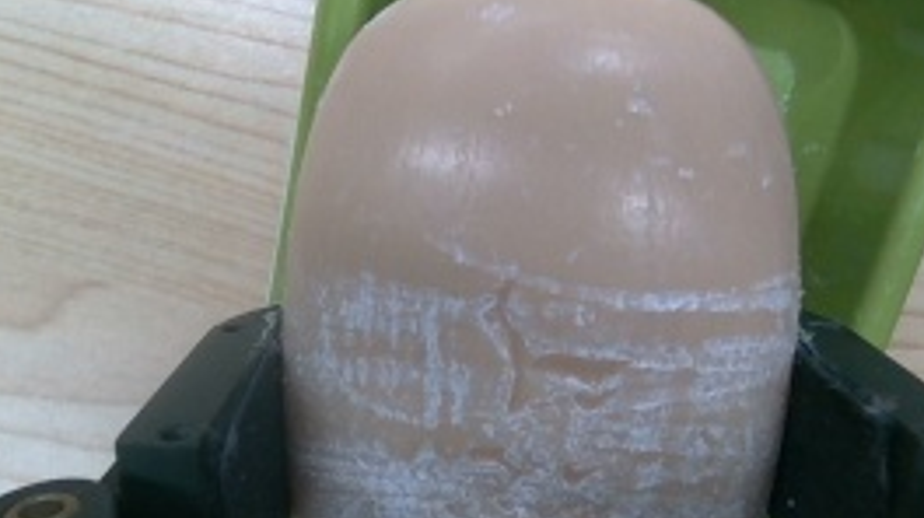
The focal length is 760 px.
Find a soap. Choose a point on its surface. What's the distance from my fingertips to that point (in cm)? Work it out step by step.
Where the fingertips would meet: pixel (538, 379), depth ~ 11.2 cm
Soap: pixel (544, 250), depth ~ 7.0 cm
Forward = object depth - fingertip depth = 7.0 - 11.2 = -4.2 cm
Right of the fingertips ~ -0.3 cm
Down from the fingertips ~ -1.4 cm
Straight-line distance = sqrt(forward**2 + right**2 + down**2) = sqrt((-4.2)**2 + (-0.3)**2 + (-1.4)**2) = 4.4 cm
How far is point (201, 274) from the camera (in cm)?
14.8
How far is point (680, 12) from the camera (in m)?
0.074
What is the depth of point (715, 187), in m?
0.072
